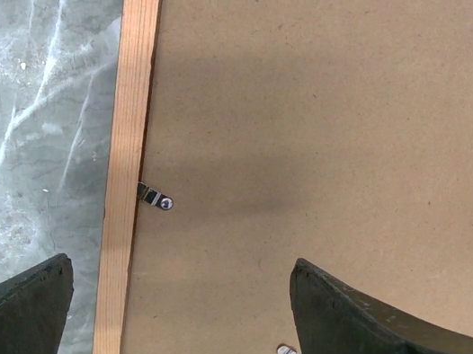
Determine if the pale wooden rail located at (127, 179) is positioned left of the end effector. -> yes
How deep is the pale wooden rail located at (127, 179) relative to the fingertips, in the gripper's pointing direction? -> Around 5.5 centimeters to go.
